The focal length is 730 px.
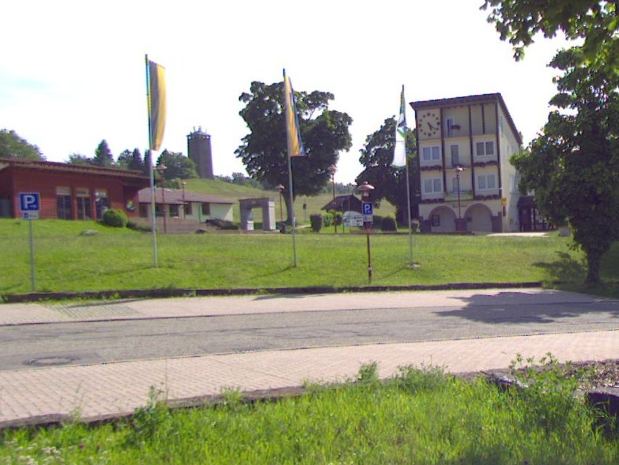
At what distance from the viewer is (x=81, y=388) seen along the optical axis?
333 inches

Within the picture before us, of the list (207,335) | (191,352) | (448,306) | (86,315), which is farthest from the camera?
(448,306)

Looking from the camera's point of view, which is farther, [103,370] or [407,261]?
[407,261]

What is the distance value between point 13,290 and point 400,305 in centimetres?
1067

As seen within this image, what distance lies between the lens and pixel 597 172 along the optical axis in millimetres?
24526

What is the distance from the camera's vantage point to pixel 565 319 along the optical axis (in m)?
16.3

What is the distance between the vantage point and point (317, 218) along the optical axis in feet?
262

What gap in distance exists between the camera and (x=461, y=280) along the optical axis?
89.8 feet

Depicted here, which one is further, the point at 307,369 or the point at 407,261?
the point at 407,261

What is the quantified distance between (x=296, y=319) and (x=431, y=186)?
2094 inches

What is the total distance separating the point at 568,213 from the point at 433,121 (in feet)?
139

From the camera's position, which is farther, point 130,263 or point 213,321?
point 130,263

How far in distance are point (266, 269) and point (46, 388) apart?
742 inches

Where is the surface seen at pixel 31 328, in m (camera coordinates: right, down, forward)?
(-5.35, 1.83, 15.41)

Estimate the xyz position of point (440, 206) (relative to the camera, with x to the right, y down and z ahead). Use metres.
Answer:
(12.36, -2.34, 67.51)

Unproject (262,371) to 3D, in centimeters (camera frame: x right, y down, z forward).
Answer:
(-56, 167, 933)

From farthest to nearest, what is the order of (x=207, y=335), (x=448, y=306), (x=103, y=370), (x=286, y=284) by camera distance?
1. (x=286, y=284)
2. (x=448, y=306)
3. (x=207, y=335)
4. (x=103, y=370)

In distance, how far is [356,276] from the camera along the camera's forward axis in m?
27.5

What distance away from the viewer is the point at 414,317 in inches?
671

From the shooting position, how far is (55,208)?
6769 cm

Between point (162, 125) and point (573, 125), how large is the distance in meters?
15.0

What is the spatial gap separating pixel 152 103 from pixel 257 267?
256 inches

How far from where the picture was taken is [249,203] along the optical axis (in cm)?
7436
